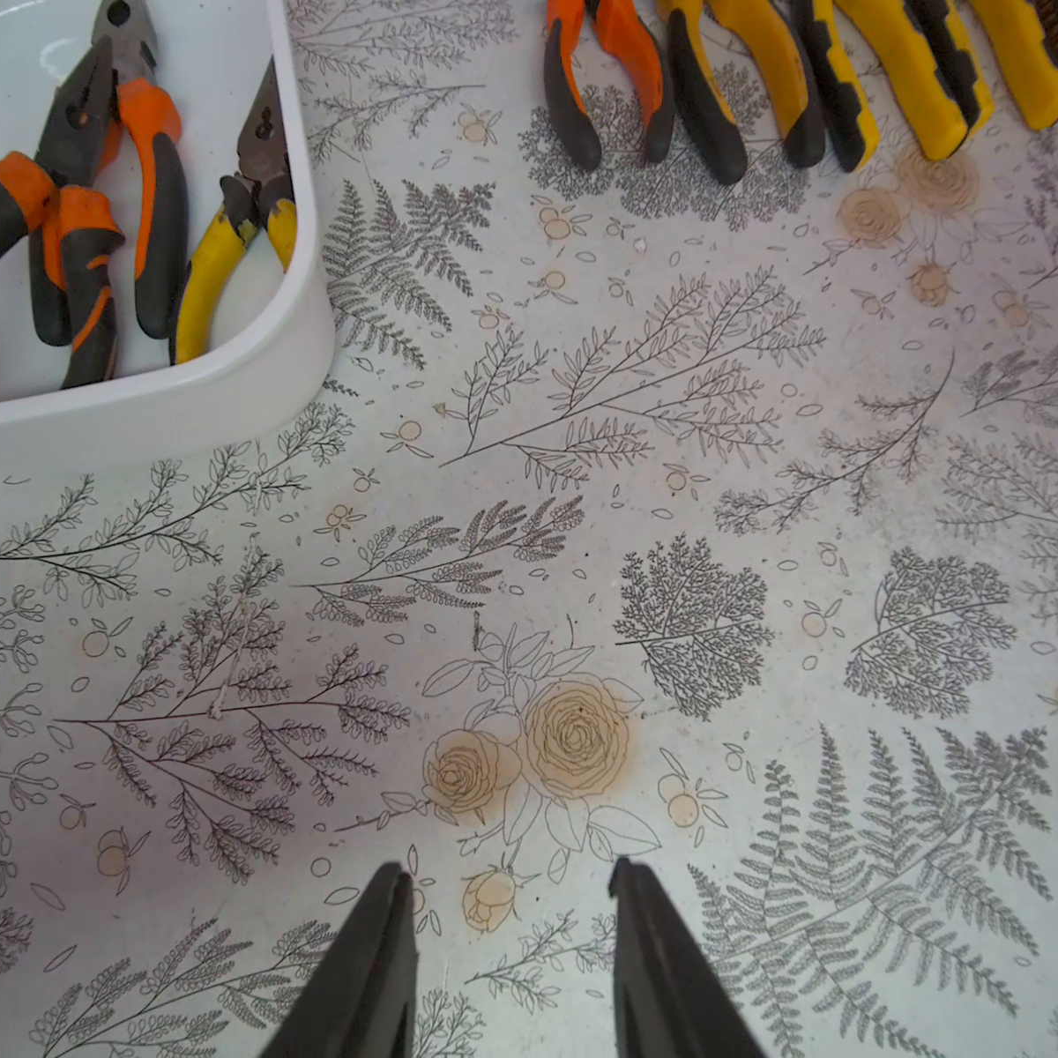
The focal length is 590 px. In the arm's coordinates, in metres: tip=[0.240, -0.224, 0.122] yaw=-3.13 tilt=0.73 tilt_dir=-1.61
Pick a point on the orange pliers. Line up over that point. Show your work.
Orange pliers: pixel (624, 38)
Where the gripper would land: (516, 799)
Offset right in the image ≈ 0.044 m
Offset up in the image ≈ 0.295 m
Image right, in the arm's axes = (cos(yaw), sin(yaw)) = (cos(-3.13), sin(-3.13)) = (-1.000, -0.012)
Image up, in the arm's axes = (-sin(yaw), cos(yaw)) = (0.012, -1.000)
Move = offset right × image right + offset up × image up = 0.044 × (-1.000, -0.012) + 0.295 × (0.012, -1.000) = (-0.040, -0.296) m
New position = tip + move = (0.240, -0.224) + (-0.040, -0.296) = (0.200, -0.520) m
Distance to move = √((-0.040)² + (-0.296)²) = 0.299 m
Lined up to begin with (within 0.02 m)? 0.299 ≥ 0.02, so no
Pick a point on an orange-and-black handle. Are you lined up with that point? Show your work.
Orange-and-black handle: pixel (13, 204)
Where the gripper would land: (516, 799)
Offset right in the image ≈ -0.178 m
Offset up in the image ≈ 0.187 m
Image right, in the arm's axes = (cos(yaw), sin(yaw)) = (cos(-3.13), sin(-3.13)) = (-1.000, -0.012)
Image up, in the arm's axes = (-sin(yaw), cos(yaw)) = (0.012, -1.000)
Move = offset right × image right + offset up × image up = -0.178 × (-1.000, -0.012) + 0.187 × (0.012, -1.000) = (0.180, -0.185) m
New position = tip + move = (0.240, -0.224) + (0.180, -0.185) = (0.420, -0.409) m
Distance to move = √(0.180² + (-0.185)²) = 0.258 m
Lined up (within 0.02 m)? 0.258 ≥ 0.02, so no
